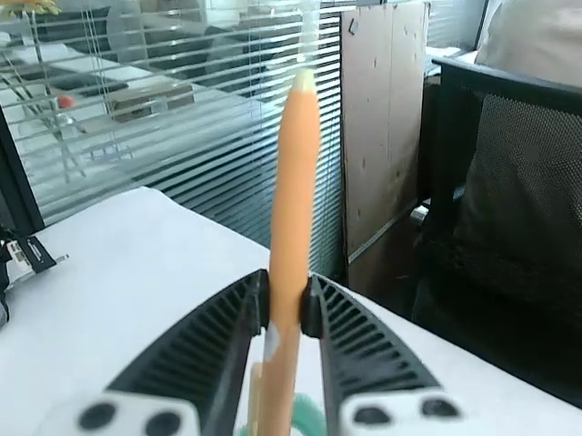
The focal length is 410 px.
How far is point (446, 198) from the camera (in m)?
0.68
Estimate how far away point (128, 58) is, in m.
0.62
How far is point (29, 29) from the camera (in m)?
0.52
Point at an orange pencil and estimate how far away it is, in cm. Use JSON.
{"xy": [292, 218], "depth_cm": 13.0}
